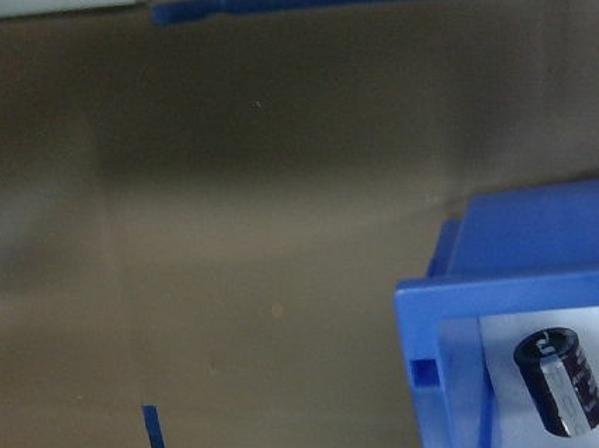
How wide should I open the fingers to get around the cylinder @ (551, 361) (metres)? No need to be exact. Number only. 0.03
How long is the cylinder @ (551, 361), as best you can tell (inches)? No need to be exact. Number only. 2
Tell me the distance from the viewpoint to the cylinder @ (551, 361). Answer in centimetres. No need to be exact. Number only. 28
